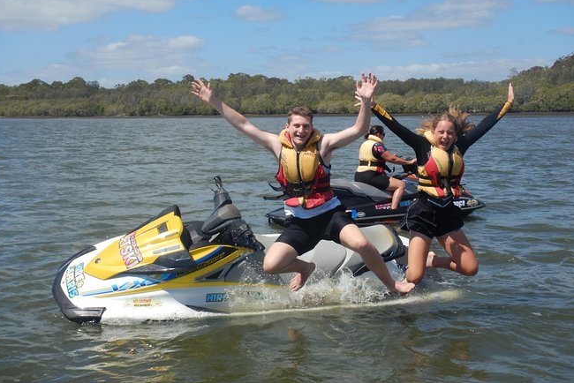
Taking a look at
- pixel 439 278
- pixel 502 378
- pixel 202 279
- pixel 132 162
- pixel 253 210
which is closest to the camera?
pixel 502 378

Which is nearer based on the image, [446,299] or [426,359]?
[426,359]

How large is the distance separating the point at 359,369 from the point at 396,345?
22.9 inches

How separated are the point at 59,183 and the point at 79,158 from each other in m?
8.79

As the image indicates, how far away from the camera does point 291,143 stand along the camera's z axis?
560 centimetres

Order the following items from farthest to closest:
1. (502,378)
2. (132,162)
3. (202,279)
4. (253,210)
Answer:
1. (132,162)
2. (253,210)
3. (202,279)
4. (502,378)

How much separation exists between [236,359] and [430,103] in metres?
75.7

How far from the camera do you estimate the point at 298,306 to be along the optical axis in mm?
6229

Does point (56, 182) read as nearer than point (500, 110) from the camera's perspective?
No

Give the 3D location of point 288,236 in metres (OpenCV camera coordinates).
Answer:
(0.01, 0.37, 5.64)

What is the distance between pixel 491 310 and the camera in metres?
6.34

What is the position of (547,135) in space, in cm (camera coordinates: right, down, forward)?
(1461, -315, 3804)

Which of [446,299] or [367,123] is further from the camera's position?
[446,299]

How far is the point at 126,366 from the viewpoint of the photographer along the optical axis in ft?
16.5

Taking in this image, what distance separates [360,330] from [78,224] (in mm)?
6040

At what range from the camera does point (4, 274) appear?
7380 mm

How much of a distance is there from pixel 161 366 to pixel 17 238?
499 centimetres

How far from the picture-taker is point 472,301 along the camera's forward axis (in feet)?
21.7

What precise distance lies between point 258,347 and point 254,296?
0.71 m

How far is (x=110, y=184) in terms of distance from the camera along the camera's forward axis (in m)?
15.8

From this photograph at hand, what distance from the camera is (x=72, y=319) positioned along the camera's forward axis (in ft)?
18.6

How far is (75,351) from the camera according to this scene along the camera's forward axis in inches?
208

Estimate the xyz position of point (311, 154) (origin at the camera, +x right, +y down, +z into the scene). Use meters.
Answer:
(0.20, -0.30, 5.54)
